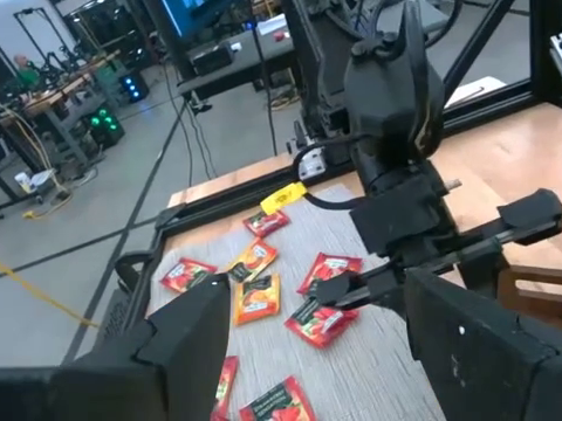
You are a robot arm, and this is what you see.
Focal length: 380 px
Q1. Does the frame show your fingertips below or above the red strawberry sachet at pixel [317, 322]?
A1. above

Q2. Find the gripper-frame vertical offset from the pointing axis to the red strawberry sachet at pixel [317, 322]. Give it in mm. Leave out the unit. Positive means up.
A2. -211

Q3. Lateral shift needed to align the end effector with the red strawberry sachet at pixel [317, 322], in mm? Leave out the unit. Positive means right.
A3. +35

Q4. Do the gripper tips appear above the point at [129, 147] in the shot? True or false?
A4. false

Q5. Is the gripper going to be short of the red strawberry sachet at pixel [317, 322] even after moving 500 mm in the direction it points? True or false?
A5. false

